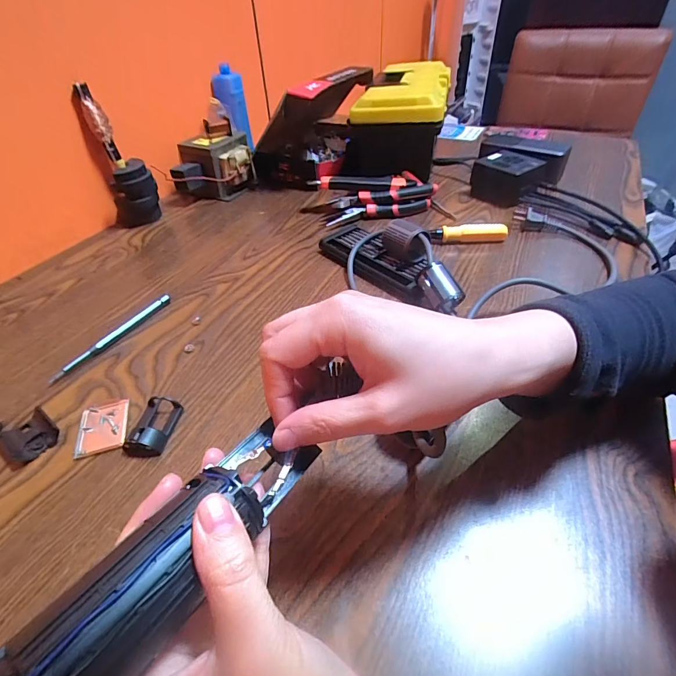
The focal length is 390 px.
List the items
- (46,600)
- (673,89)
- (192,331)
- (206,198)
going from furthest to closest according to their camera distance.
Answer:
(673,89)
(206,198)
(192,331)
(46,600)

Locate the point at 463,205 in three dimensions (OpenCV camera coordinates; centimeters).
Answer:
(18.1, -19.0, 56.6)

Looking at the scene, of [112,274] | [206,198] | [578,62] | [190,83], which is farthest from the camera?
[578,62]

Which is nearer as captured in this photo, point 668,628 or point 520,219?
point 668,628

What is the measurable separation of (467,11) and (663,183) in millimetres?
945

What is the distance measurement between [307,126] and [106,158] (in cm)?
28.9

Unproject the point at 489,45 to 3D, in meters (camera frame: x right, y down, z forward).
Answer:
(0.408, -0.790, 1.059)

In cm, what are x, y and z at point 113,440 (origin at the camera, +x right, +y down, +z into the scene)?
(-17.5, 8.0, 30.7)

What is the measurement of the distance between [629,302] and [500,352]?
0.126 meters

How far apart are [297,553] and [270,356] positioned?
0.142m

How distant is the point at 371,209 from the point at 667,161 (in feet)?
4.593

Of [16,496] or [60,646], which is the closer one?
[60,646]

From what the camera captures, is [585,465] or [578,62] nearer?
[585,465]

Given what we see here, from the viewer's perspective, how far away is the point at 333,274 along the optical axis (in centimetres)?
45.9

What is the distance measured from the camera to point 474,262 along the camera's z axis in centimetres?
47.0

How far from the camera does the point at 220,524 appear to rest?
0.133 m

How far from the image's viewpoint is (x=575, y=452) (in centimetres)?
28.5

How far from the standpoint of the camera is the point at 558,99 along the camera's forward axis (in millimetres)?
1029

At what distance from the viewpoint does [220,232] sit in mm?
555

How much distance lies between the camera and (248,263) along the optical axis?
487 millimetres

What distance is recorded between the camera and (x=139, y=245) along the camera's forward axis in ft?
1.747

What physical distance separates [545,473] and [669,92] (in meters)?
1.538

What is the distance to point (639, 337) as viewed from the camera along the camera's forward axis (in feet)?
0.759
